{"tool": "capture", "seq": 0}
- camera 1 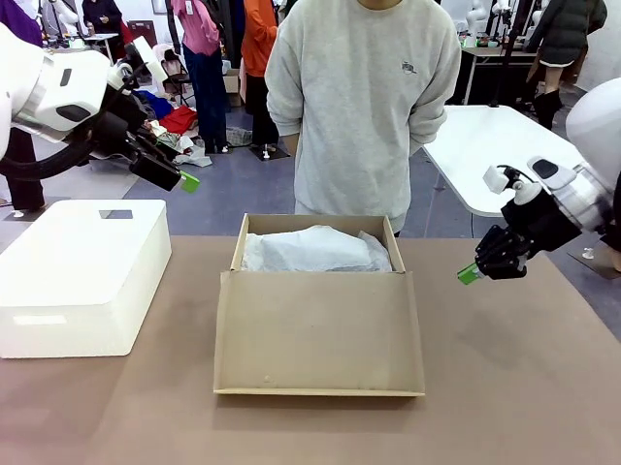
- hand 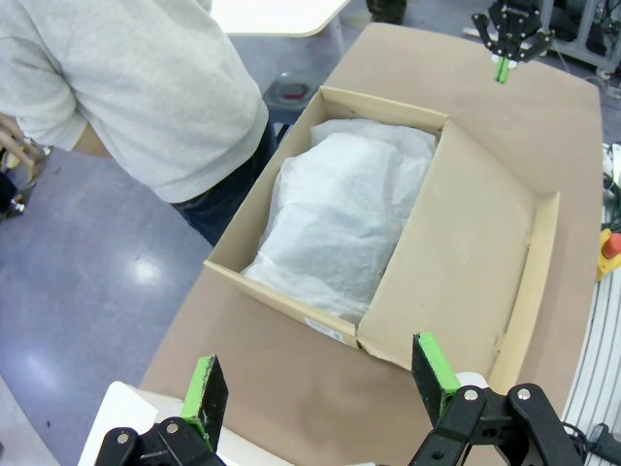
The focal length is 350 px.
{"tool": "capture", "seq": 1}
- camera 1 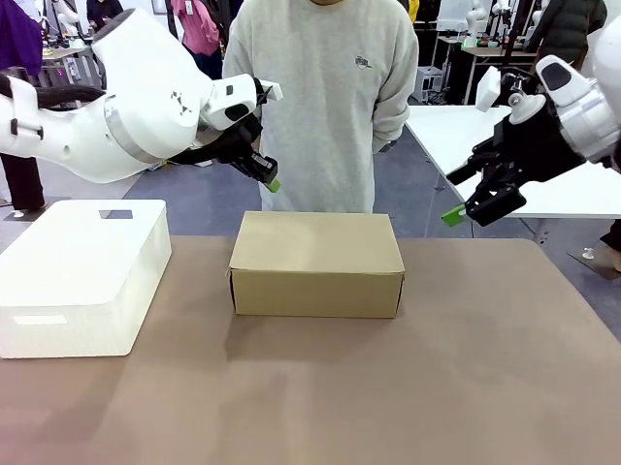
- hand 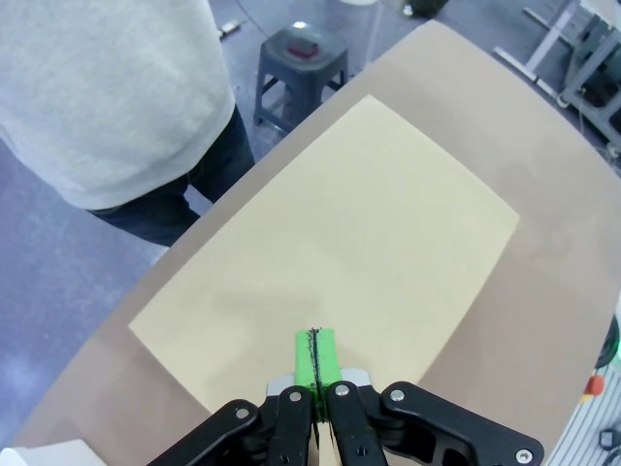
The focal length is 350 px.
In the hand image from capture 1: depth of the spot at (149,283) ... 16 in
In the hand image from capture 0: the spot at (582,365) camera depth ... 19 in
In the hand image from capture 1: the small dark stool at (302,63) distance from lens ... 44 in
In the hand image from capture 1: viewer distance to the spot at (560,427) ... 15 in
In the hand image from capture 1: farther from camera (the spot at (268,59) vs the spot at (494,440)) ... the spot at (268,59)
